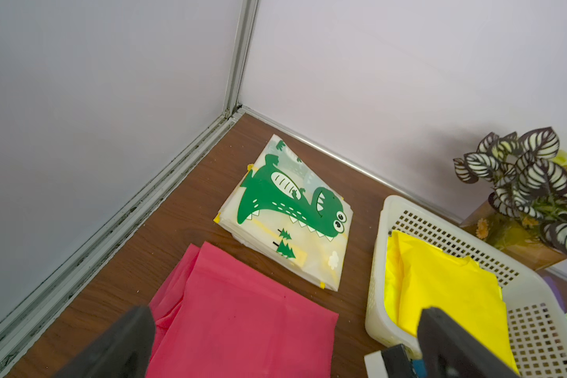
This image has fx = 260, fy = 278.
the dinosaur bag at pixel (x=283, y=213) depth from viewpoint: 19 in
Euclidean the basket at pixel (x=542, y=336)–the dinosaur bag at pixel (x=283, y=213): 19 in
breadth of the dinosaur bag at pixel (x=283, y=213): 9 in
